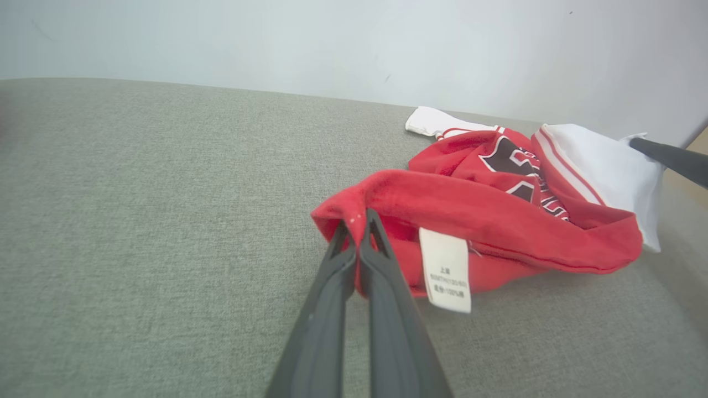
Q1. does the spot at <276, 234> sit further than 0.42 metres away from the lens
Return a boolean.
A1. false

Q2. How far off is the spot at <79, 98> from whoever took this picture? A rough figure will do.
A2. 26 centimetres

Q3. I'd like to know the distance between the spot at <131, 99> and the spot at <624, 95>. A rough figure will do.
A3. 113 centimetres

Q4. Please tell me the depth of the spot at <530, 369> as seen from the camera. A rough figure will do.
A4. 16 centimetres

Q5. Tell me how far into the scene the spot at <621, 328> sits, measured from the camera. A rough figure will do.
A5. 19 centimetres

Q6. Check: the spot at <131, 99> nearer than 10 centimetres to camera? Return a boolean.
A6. false

